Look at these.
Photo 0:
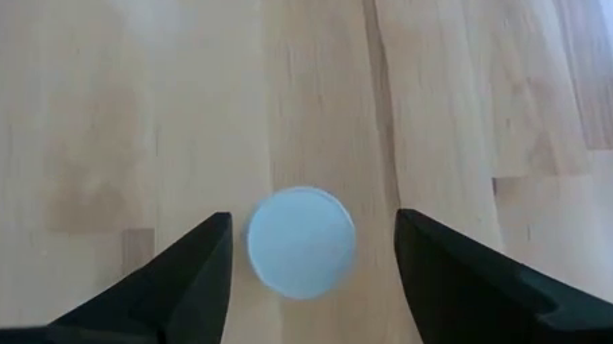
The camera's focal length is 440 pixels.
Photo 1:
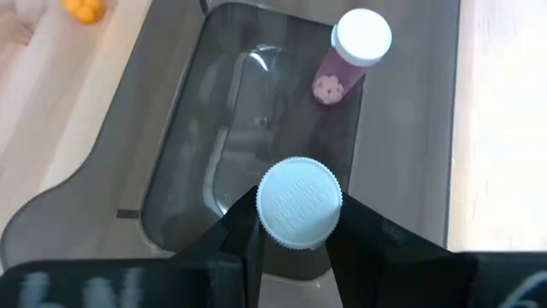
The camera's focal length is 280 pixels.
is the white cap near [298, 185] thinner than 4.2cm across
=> Yes
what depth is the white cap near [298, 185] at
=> 9cm
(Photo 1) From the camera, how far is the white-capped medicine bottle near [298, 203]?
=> 9cm
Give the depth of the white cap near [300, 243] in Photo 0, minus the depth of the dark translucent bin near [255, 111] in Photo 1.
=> -8cm
